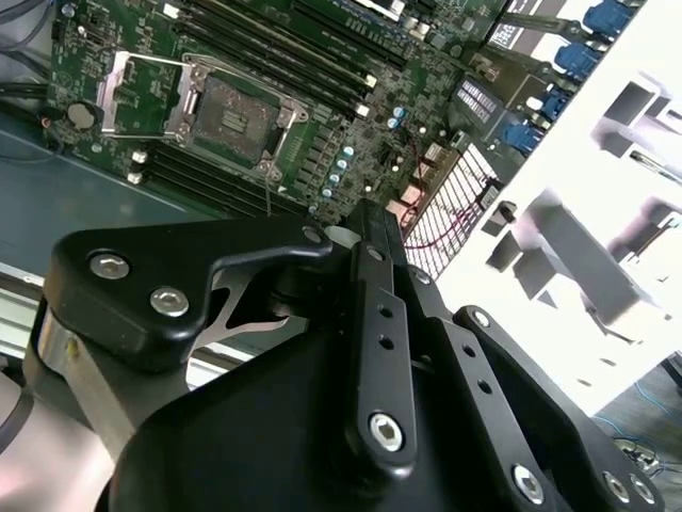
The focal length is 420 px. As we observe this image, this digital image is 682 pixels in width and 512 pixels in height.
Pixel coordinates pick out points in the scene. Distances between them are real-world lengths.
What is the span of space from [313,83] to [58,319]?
0.287 m

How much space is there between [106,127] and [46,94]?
106 millimetres

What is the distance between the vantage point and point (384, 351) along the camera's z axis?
80 millimetres

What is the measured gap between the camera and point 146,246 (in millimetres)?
82

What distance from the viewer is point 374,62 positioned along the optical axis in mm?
311

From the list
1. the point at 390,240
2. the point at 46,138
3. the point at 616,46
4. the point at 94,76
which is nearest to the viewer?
the point at 390,240

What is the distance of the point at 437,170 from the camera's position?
0.336 m

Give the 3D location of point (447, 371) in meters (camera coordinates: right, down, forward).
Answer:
(0.022, 0.024, 0.086)

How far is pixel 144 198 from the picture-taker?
0.363m

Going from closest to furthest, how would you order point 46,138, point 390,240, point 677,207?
1. point 390,240
2. point 46,138
3. point 677,207

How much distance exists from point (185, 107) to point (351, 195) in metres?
0.150

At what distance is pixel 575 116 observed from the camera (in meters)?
0.183

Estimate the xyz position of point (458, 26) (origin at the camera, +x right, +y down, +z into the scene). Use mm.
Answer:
(85, -161, 297)

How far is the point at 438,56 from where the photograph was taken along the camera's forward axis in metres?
0.308

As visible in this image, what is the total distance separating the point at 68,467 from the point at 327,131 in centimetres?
38.6

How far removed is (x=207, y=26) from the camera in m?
0.301

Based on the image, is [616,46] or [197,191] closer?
[616,46]

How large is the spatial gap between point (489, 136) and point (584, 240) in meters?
0.168

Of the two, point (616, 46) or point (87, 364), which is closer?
point (87, 364)

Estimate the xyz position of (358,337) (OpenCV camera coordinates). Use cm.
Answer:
(0.4, 1.6, 8.0)

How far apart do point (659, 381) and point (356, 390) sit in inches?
80.97

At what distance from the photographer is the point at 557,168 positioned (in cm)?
19.5

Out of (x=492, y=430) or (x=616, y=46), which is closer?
(x=492, y=430)
